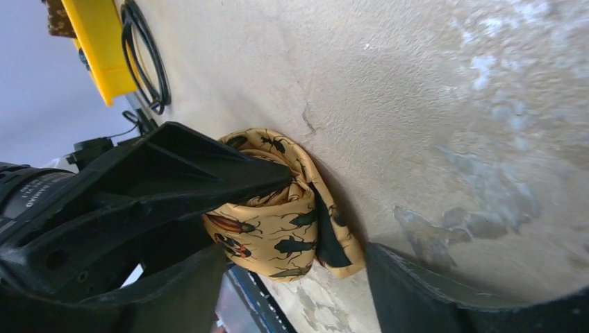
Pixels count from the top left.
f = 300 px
**How far to the side of the end effector does the fabric @ (280, 230) lie?**
0.3 inches to the left

**how much further does the gripper need to advance to be level with the fabric @ (280, 230)**
0.5 inches

